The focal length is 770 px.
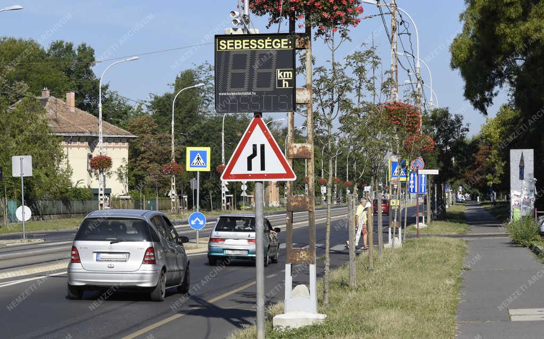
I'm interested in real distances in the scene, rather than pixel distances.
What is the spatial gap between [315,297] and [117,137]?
7071cm

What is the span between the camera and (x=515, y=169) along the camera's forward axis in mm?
36844

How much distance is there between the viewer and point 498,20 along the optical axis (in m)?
36.5

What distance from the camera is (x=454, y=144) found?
49.7 metres

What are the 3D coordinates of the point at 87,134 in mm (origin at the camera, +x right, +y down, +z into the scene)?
(-17848, -3425, 74375)

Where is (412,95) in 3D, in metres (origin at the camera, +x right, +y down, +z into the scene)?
(4.56, -2.39, 24.89)

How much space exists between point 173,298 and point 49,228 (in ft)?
113

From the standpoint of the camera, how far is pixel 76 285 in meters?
13.2

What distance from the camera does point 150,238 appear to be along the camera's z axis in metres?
13.3

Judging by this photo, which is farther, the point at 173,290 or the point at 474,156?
the point at 474,156

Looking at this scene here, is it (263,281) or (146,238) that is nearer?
(263,281)

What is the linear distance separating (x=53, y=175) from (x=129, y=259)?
145ft

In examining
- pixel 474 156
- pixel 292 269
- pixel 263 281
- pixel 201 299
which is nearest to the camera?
pixel 263 281

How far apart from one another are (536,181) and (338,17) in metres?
41.7

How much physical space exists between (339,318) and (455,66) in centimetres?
3600

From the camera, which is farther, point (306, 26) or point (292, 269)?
point (292, 269)

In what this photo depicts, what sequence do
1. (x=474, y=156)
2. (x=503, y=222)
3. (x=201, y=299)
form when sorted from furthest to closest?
1. (x=474, y=156)
2. (x=503, y=222)
3. (x=201, y=299)

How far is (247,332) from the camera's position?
31.1ft

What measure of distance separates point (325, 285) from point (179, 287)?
3.94 metres

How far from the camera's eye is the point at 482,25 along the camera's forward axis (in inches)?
1486

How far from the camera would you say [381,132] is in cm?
1958

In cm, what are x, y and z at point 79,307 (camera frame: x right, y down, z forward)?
(-315, 227, 1260)

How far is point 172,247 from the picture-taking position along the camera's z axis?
47.2 ft
